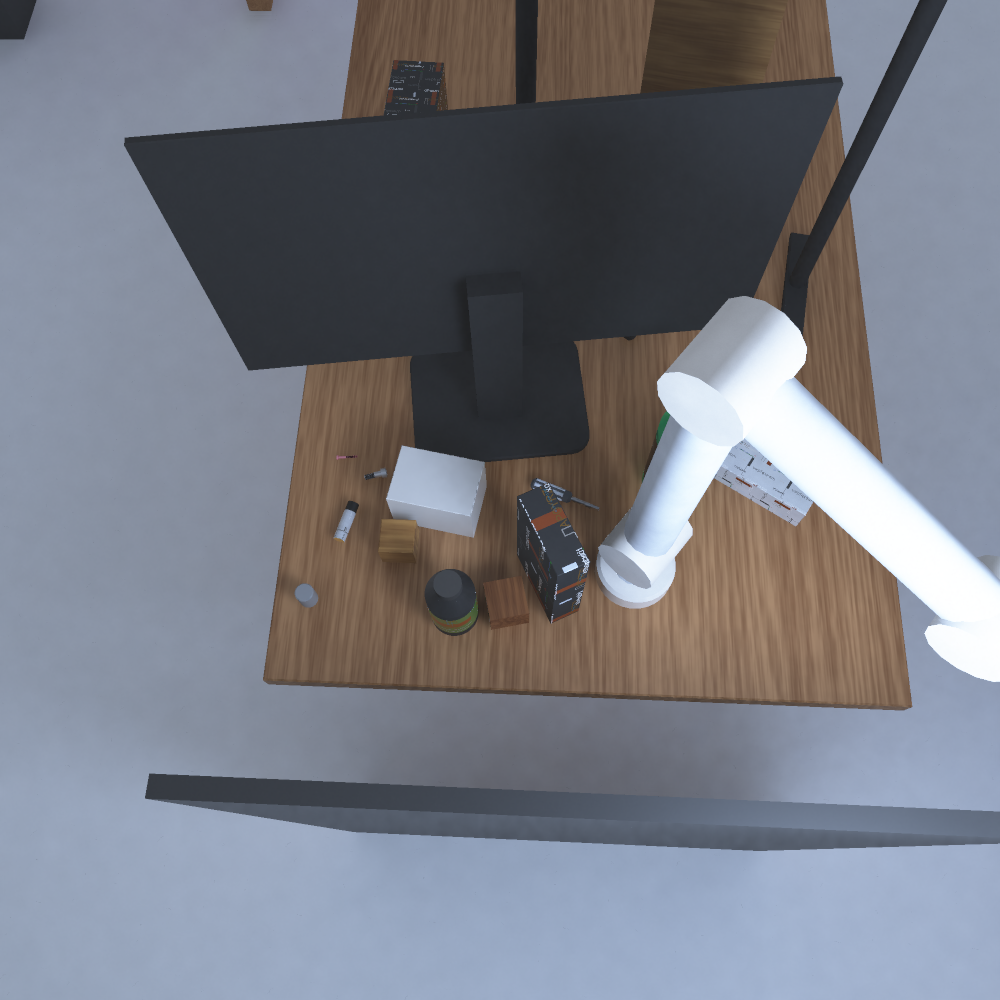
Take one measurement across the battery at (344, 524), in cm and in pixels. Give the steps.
Physical size ≈ 5.0 cm
Opposite edges: (338, 540), (354, 502)
Apparent size = √((354 - 338)² + (540 - 502)²) = 41 px
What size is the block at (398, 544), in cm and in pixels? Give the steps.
Physical size ≈ 5.1 cm
Opposite edges: (397, 562), (400, 519)
Apparent size = √((400 - 397)² + (562 - 519)²) = 43 px
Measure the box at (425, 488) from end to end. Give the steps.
Physical size ≈ 10.7 cm
Opposite edges: (391, 481), (482, 500)
Apparent size = √((482 - 391)² + (500 - 481)²) = 93 px
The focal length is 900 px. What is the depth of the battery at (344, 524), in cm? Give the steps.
Depth = focal length · physical size / apparent size = 900 · 5.0 / 41 = 109.8 cm
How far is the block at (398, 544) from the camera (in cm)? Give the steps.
Depth = focal length · physical size / apparent size = 900 · 5.1 / 43 = 106.7 cm
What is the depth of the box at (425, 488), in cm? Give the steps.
Depth = focal length · physical size / apparent size = 900 · 10.7 / 93 = 103.5 cm
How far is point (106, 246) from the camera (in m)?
2.209
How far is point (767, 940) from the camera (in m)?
1.620
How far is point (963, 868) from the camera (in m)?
1.658
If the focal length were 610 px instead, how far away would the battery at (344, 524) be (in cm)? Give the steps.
Depth = focal length · physical size / apparent size = 610 · 5.0 / 41 = 74.4 cm
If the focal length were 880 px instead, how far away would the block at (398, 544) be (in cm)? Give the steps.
Depth = focal length · physical size / apparent size = 880 · 5.1 / 43 = 104.4 cm
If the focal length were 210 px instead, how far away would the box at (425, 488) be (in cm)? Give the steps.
Depth = focal length · physical size / apparent size = 210 · 10.7 / 93 = 24.2 cm
